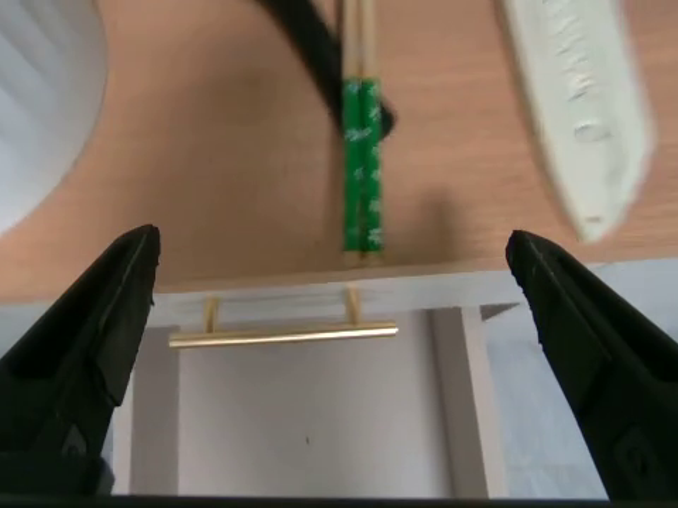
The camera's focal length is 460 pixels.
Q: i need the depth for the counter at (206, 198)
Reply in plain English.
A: In camera coordinates, the counter at (206, 198) has a depth of 20.1 cm.
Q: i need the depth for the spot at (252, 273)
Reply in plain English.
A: In camera coordinates, the spot at (252, 273) has a depth of 19.3 cm.
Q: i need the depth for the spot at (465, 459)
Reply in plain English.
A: In camera coordinates, the spot at (465, 459) has a depth of 47.7 cm.
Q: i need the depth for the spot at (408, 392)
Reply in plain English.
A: In camera coordinates, the spot at (408, 392) has a depth of 56.5 cm.
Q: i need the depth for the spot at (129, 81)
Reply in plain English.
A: In camera coordinates, the spot at (129, 81) has a depth of 21.7 cm.
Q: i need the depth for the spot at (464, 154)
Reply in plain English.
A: In camera coordinates, the spot at (464, 154) has a depth of 20.6 cm.
